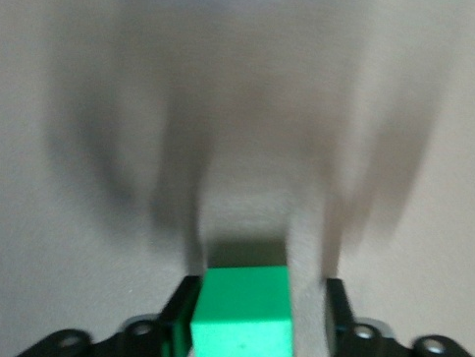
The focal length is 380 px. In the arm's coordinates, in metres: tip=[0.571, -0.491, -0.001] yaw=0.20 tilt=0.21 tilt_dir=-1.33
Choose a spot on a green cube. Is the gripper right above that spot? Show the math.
Green cube: pixel (241, 329)
Where the gripper would land: (261, 315)
Offset right in the image: about -0.005 m
Offset up in the image: about 0.022 m, ignoring height (the point only appears below the landing spot because of the viewpoint)
Image right, in the arm's axes = (cos(yaw), sin(yaw)) = (cos(0.20), sin(0.20)) = (0.980, 0.199)
Image up, in the arm's axes = (-sin(yaw), cos(yaw)) = (-0.199, 0.980)
Move = offset right * image right + offset up * image up = -0.005 * (0.980, 0.199) + 0.022 * (-0.199, 0.980) = (-0.009, 0.021) m
Target = tip + move = (0.571, -0.491) + (-0.009, 0.021) = (0.562, -0.470) m
Length of the move = sqrt((-0.009)^2 + 0.021^2) = 0.023 m
Lined up (within 0.02 m)? 0.023 >= 0.02, so no
